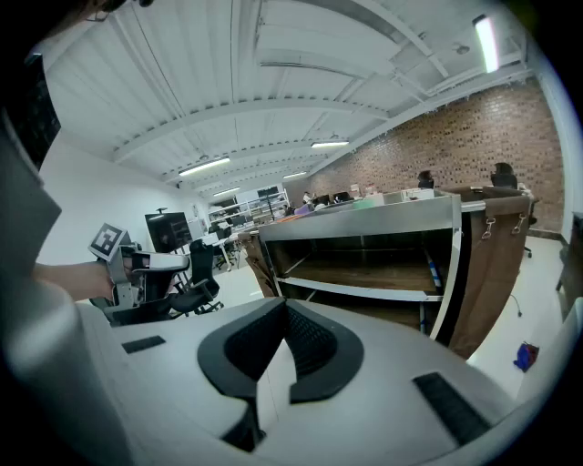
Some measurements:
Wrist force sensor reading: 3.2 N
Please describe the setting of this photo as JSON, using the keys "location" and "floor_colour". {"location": "indoor workspace", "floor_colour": "white"}
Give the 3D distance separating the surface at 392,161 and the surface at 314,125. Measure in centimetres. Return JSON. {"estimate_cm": 220}
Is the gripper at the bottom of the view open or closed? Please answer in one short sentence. The gripper is closed, with its fingertips meeting.
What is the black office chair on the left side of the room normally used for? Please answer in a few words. Sitting at a desk
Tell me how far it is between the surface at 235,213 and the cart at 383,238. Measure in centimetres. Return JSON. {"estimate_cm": 510}
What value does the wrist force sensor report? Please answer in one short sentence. The wrist force sensor reports 3.2 N.
